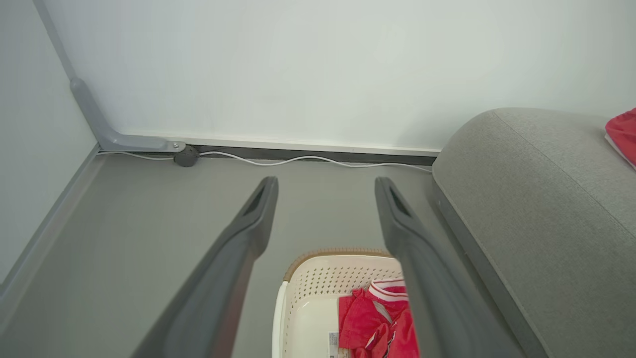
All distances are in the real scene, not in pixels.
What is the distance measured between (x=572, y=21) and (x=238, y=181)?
35.09 inches

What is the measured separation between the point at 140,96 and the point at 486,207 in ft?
2.594

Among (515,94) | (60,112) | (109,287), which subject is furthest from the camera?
(515,94)

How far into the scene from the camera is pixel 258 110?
0.634 m

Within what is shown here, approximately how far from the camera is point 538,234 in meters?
0.406

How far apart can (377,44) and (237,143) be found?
439mm

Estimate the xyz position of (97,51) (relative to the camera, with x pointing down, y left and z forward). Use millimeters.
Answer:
(-233, 432, 458)

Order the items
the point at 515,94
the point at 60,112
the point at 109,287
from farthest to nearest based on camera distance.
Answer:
the point at 515,94 > the point at 60,112 > the point at 109,287

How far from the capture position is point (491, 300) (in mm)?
514

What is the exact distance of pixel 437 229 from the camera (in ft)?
2.217

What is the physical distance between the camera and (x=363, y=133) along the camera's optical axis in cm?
73.4

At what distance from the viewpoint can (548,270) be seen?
1.266ft

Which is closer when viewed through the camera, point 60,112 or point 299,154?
point 60,112

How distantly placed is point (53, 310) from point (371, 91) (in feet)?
2.492

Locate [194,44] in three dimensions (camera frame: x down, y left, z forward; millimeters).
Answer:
(-256, 251, 490)

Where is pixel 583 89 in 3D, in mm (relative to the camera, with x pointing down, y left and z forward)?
(-232, -755, 660)

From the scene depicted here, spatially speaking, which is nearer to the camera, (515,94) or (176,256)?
(176,256)

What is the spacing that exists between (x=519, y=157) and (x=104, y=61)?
0.832 metres

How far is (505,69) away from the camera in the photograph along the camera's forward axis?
0.613 m

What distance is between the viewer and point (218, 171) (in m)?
0.663

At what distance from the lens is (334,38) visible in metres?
0.528

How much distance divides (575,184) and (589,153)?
89mm

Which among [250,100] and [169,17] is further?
[250,100]
